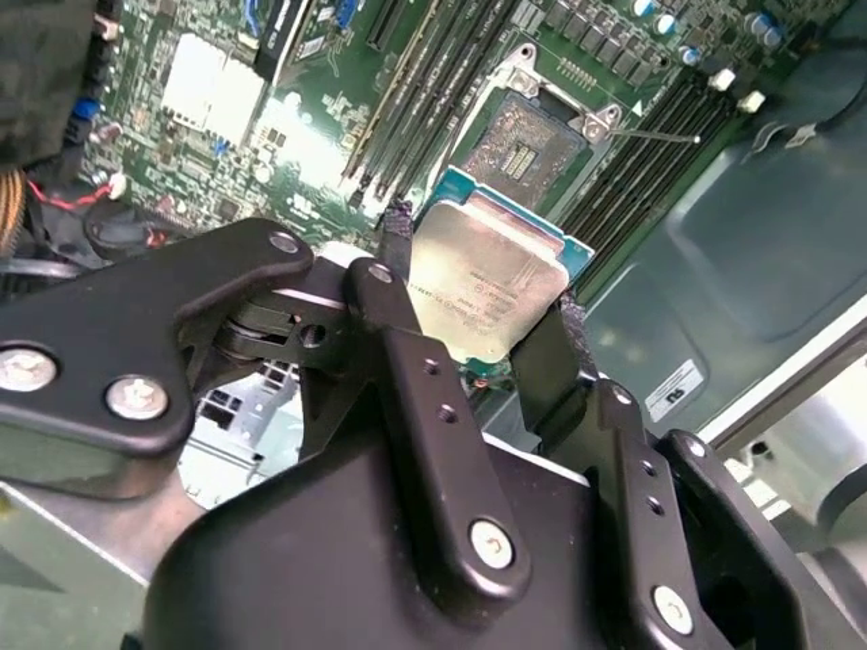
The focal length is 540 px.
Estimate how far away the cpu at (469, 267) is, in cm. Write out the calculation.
Physical span ≈ 4.2 cm
Endpoints: (415, 231), (541, 316)
Span in the image = √((541 - 415)² + (316 - 231)²) = 152 px
Depth = focal length × physical span / span in the image = 540 × 4.2 / 152 = 14.9 cm
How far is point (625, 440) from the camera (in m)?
0.098
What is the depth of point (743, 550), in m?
0.091
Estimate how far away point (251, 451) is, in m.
0.319
